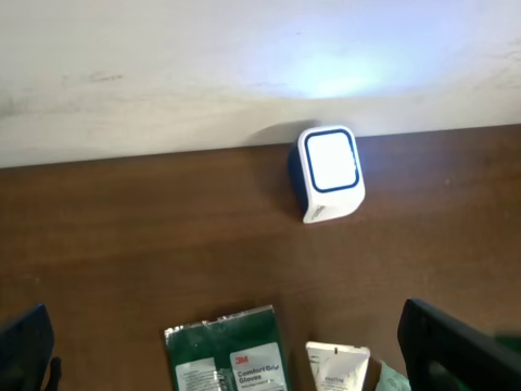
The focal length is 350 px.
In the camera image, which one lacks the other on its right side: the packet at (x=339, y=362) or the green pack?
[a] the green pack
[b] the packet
[b] the packet
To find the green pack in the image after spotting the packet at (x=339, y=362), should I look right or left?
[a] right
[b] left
[b] left
